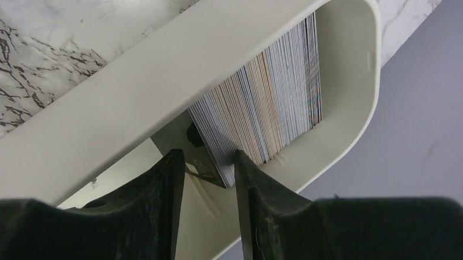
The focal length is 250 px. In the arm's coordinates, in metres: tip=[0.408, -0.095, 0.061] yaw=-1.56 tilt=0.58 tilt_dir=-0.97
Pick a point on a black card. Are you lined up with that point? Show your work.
Black card: at (207, 165)
Spot straight below the gripper: (208, 153)
Offset right in the picture ≈ -0.001 m
Offset up in the picture ≈ -0.009 m
Picture right, in the arm's axes = (cos(yaw), sin(yaw)) = (cos(-1.56), sin(-1.56)) = (0.011, -1.000)
Picture up, in the arm's axes = (-sin(yaw), cos(yaw)) = (1.000, 0.011)
Move = offset right × picture right + offset up × picture up = -0.001 × (0.011, -1.000) + (-0.009) × (1.000, 0.011) = (-0.009, 0.001) m
Target = tip + move = (0.408, -0.095) + (-0.009, 0.001) = (0.399, -0.094) m
Length of the move = √((-0.009)² + 0.001²) = 0.009 m
Lined up (within 0.02 m)? 0.009 < 0.02, so yes
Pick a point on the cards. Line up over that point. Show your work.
Cards: at (272, 97)
Spot straight below the gripper: (208, 153)
Offset right in the picture ≈ 0.035 m
Offset up in the picture ≈ 0.033 m
Picture right, in the arm's axes = (cos(yaw), sin(yaw)) = (cos(-1.56), sin(-1.56)) = (0.011, -1.000)
Picture up, in the arm's axes = (-sin(yaw), cos(yaw)) = (1.000, 0.011)
Move = offset right × picture right + offset up × picture up = 0.035 × (0.011, -1.000) + 0.033 × (1.000, 0.011) = (0.033, -0.035) m
Target = tip + move = (0.408, -0.095) + (0.033, -0.035) = (0.441, -0.130) m
Length of the move = √(0.033² + (-0.035)²) = 0.048 m
Lined up to begin with (within 0.02 m)? 0.048 ≥ 0.02, so no
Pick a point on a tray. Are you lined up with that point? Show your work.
Tray: at (143, 97)
Spot straight below the gripper: (208, 153)
Offset right in the picture ≈ -0.032 m
Offset up in the picture ≈ 0.049 m
Picture right, in the arm's axes = (cos(yaw), sin(yaw)) = (cos(-1.56), sin(-1.56)) = (0.011, -1.000)
Picture up, in the arm's axes = (-sin(yaw), cos(yaw)) = (1.000, 0.011)
Move = offset right × picture right + offset up × picture up = -0.032 × (0.011, -1.000) + 0.049 × (1.000, 0.011) = (0.049, 0.033) m
Target = tip + move = (0.408, -0.095) + (0.049, 0.033) = (0.457, -0.062) m
Length of the move = √(0.049² + 0.033²) = 0.059 m
Lined up (within 0.02 m)? 0.059 ≥ 0.02, so no
